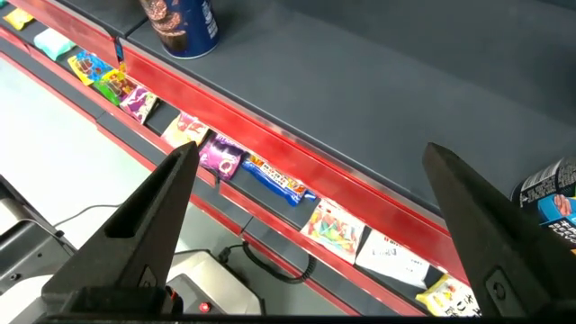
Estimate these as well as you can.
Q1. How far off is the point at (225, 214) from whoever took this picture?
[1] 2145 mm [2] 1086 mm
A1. [2] 1086 mm

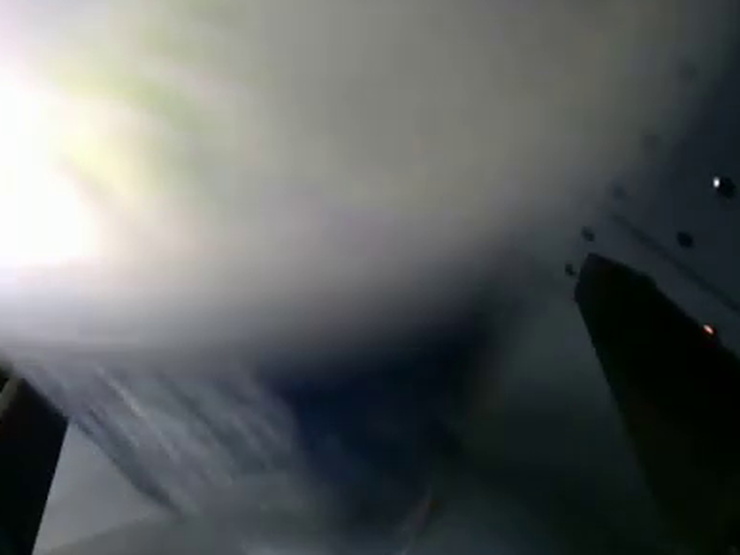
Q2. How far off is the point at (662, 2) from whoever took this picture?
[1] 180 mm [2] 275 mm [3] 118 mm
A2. [1] 180 mm

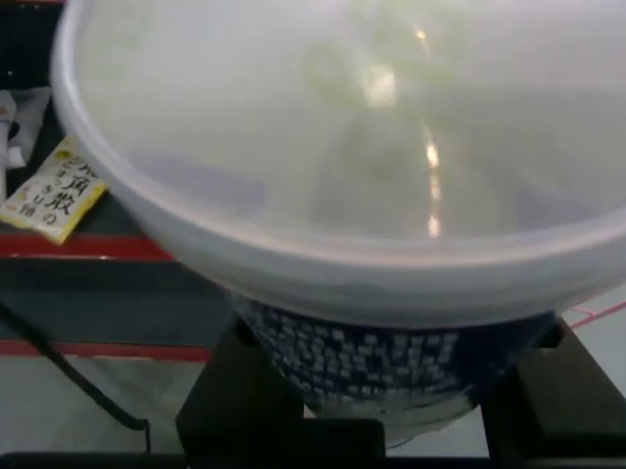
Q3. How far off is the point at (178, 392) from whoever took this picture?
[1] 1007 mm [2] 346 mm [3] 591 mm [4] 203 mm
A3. [1] 1007 mm

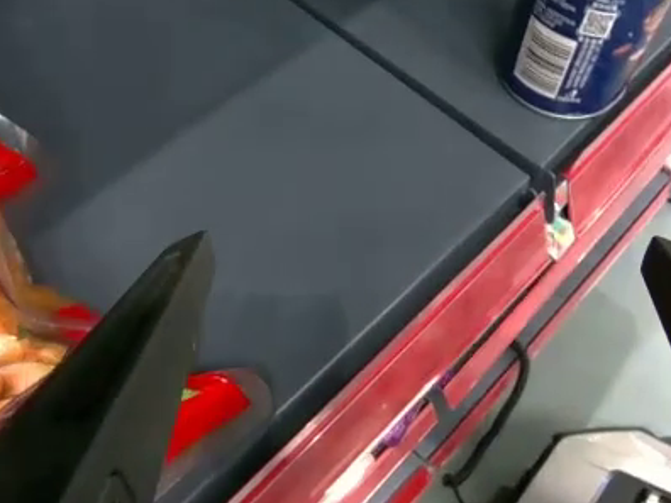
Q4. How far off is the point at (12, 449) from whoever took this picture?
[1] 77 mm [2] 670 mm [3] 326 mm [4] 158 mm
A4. [1] 77 mm

